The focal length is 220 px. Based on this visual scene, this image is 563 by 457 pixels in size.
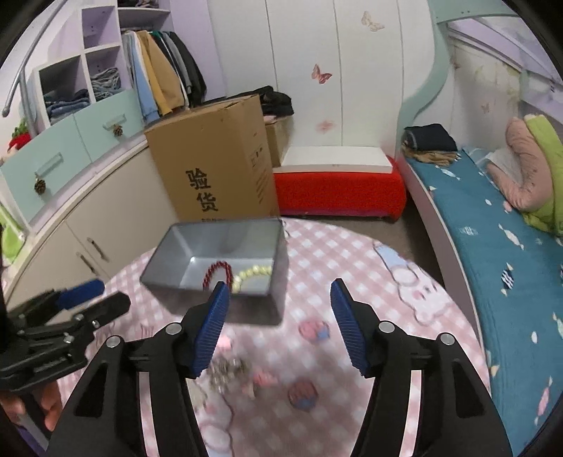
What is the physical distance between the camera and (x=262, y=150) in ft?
3.093

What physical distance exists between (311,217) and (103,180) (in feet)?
3.939

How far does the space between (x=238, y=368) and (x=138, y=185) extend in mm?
898

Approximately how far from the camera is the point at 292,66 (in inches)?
40.93

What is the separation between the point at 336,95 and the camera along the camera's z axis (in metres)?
1.122

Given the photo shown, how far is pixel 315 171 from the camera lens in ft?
3.867

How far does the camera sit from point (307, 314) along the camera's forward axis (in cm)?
21.6

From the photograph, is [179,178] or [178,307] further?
[179,178]

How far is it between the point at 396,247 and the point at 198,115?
119.2 centimetres

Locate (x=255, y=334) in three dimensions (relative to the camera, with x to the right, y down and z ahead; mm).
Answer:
(-23, 103, 207)

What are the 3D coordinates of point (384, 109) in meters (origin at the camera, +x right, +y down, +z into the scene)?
(0.679, -0.795, 1.097)

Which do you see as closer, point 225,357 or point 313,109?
point 225,357

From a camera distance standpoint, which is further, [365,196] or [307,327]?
[365,196]

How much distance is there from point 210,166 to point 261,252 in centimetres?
65.8

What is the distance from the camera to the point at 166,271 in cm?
23.9

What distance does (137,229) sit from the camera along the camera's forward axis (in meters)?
0.804

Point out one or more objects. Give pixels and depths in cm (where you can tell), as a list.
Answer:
- grey box (218,253): 28.4 cm
- dark red bead bracelet (218,272)
- cardboard carton (215,158): 77.9 cm
- desk (352,267): 25.0 cm
- pale yellow bead bracelet (253,272)

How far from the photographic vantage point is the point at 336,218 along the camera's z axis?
1380 millimetres
